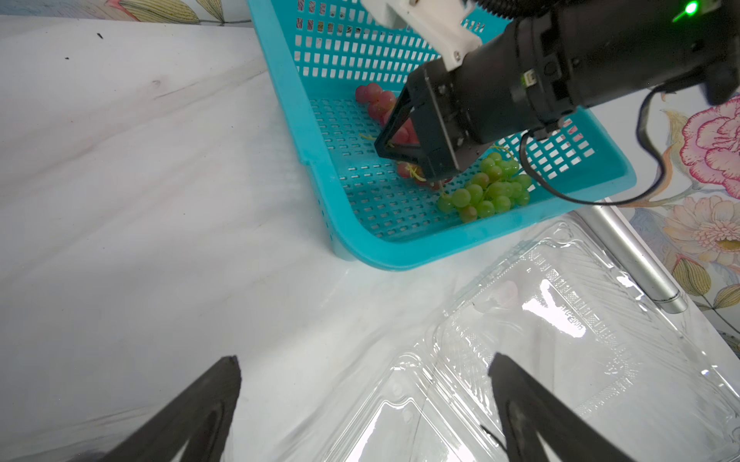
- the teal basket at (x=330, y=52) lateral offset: Left by 4 cm
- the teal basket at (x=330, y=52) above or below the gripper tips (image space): Above
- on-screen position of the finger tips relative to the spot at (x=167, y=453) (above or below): Above
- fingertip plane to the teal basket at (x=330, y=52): 26 cm
